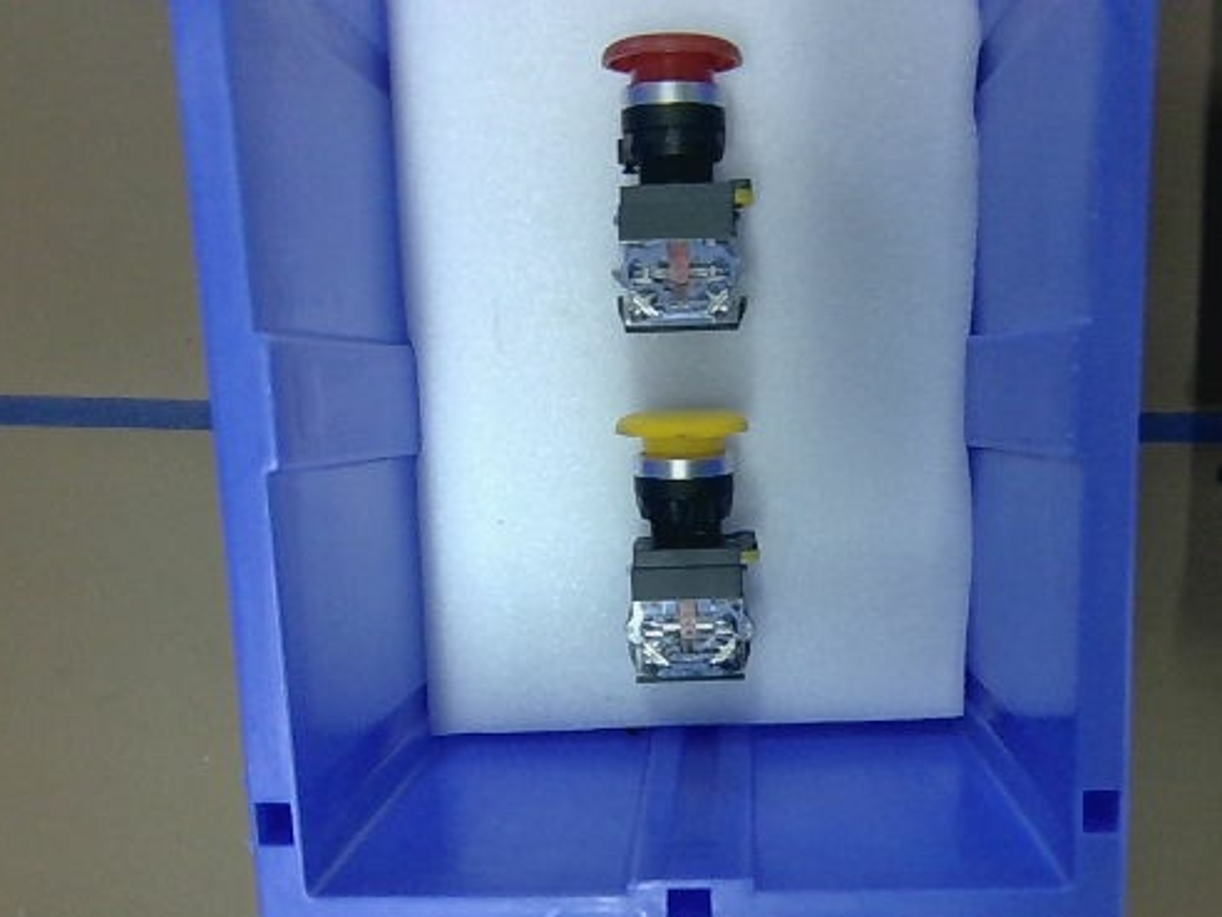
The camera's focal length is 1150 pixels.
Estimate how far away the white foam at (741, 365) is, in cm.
35.0
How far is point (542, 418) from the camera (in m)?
0.355
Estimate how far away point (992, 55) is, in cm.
32.2
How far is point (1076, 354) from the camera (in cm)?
25.0
